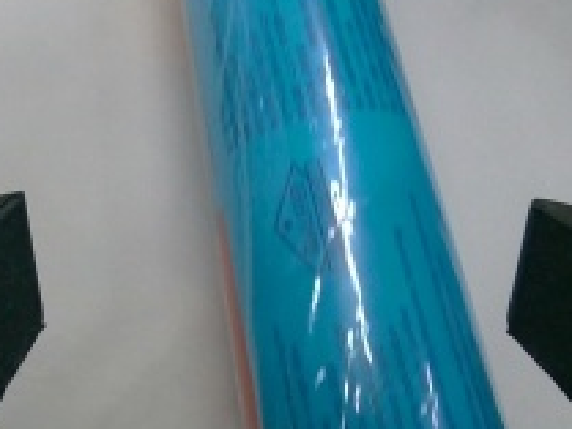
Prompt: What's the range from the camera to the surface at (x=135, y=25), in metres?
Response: ~0.205 m

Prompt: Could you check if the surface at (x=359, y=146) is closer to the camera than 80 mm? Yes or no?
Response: no

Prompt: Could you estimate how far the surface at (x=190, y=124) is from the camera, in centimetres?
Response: ~19.5 cm

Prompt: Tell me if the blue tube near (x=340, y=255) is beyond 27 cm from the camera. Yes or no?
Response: no

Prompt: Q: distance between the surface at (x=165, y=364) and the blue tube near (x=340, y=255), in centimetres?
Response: ~6.9 cm

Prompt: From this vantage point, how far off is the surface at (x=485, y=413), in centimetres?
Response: ~11.8 cm

